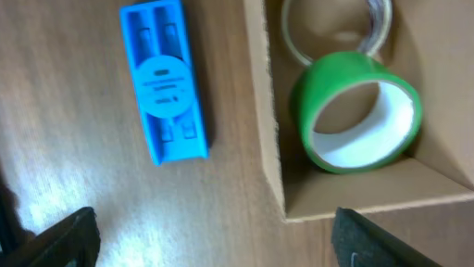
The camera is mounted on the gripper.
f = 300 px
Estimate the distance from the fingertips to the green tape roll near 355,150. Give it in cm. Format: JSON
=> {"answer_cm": 20.9}
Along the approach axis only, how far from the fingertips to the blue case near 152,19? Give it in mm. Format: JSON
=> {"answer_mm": 198}
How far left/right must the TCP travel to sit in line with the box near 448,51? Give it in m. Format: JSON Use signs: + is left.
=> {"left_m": -0.162}
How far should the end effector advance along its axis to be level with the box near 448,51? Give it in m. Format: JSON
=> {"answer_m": 0.139}
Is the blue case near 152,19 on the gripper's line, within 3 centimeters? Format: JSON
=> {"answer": false}
